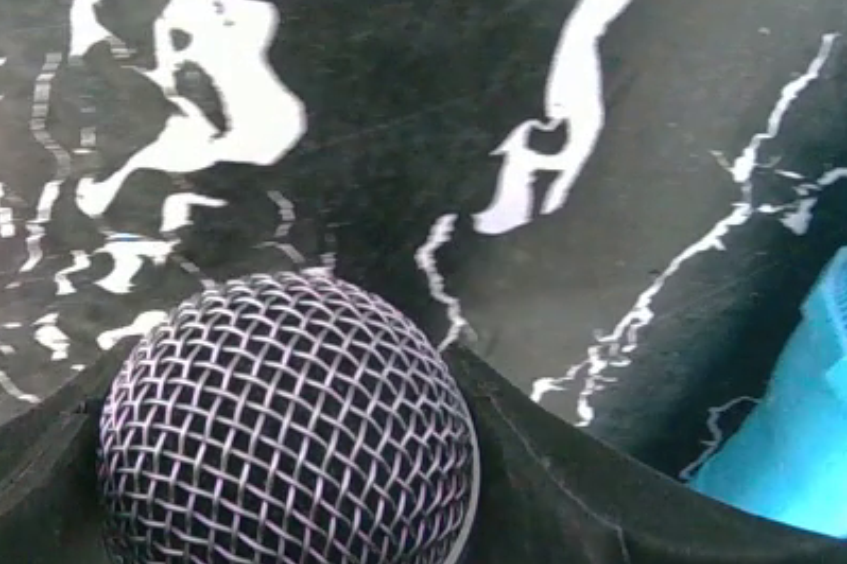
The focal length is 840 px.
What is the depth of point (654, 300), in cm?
14.8
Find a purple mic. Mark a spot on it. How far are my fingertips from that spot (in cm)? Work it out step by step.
Where the fingertips would meet: pixel (292, 360), depth ≈ 14.9 cm
Purple mic: pixel (287, 469), depth ≈ 9.6 cm
Ahead = object depth - fingertip depth = 9.6 - 14.9 = -5.3 cm
Right of the fingertips ≈ 0.0 cm
Down from the fingertips ≈ 0.6 cm
Total distance = √(ahead² + right² + down²) = √((-5.3)² + 0.0² + 0.6²) = 5.3 cm
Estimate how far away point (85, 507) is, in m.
0.10
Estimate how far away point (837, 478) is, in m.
0.12
